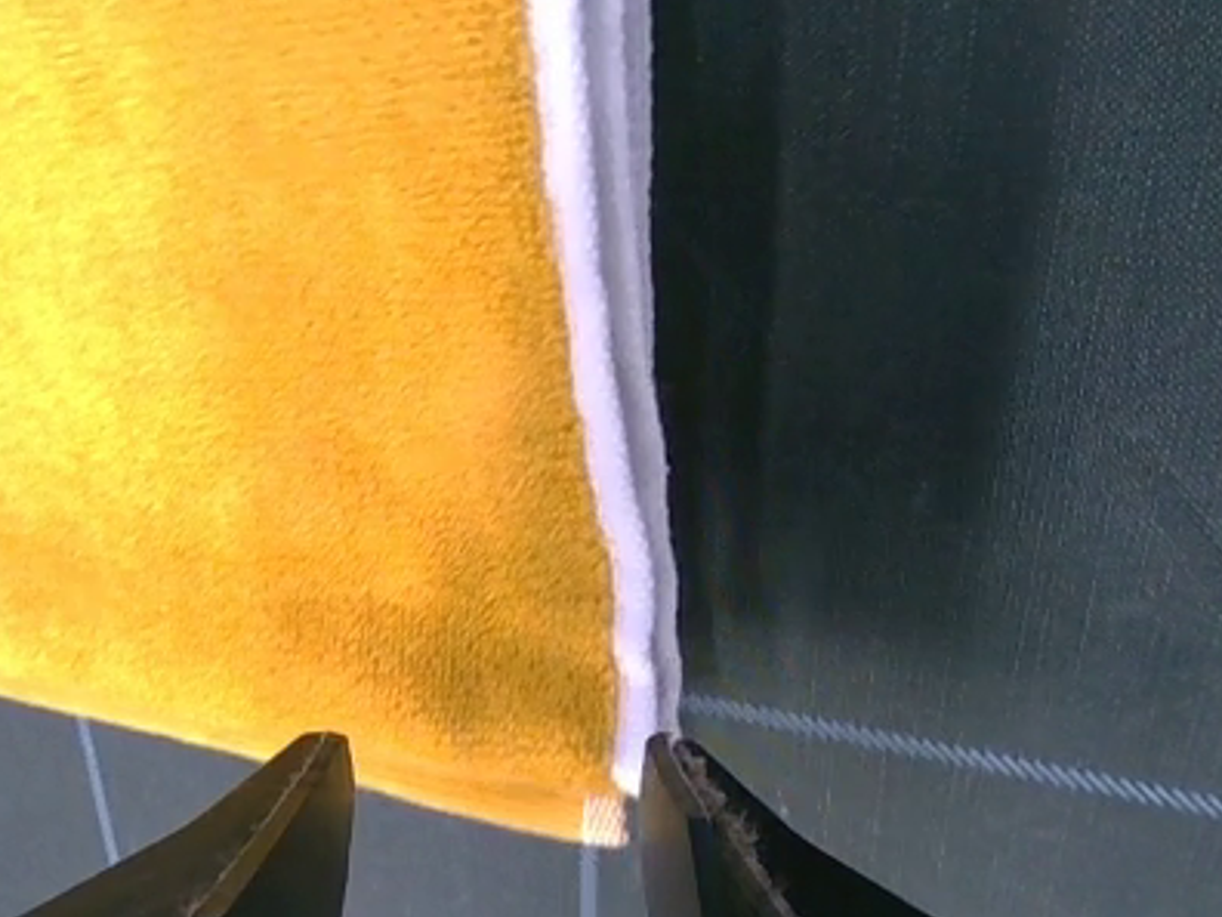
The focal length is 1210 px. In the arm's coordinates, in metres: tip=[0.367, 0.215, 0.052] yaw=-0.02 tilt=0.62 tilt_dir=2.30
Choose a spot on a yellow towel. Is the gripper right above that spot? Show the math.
Yellow towel: pixel (47, 279)
Spot straight below the gripper: (549, 706)
Gap right in the image: about -0.076 m
Gap up in the image: about 0.051 m
Image right, in the arm's axes = (cos(yaw), sin(yaw)) = (cos(-0.02), sin(-0.02)) = (1.000, -0.020)
Image up, in the arm's axes = (-sin(yaw), cos(yaw)) = (0.020, 1.000)
Move = gap right * image right + gap up * image up = -0.076 * (1.000, -0.020) + 0.051 * (0.020, 1.000) = (-0.075, 0.053) m
Goal = tip + move = (0.367, 0.215) + (-0.075, 0.053) = (0.292, 0.268) m
Length of the move = sqrt((-0.075)^2 + 0.053^2) = 0.092 m
Lined up (within 0.02 m)? 0.092 >= 0.02, so no
